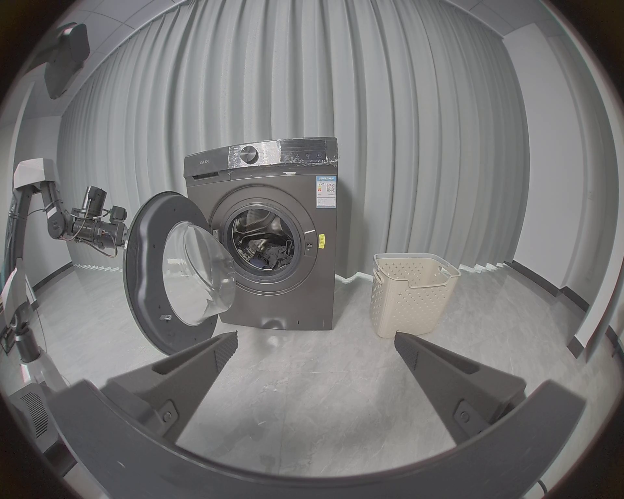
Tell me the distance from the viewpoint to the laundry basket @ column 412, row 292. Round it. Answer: 62cm
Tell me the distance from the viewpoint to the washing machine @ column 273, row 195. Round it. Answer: 57cm
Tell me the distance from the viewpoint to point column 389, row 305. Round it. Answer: 66cm
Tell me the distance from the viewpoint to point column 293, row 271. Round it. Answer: 68cm
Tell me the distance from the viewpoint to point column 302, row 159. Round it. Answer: 51cm
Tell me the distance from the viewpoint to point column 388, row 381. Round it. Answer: 53cm
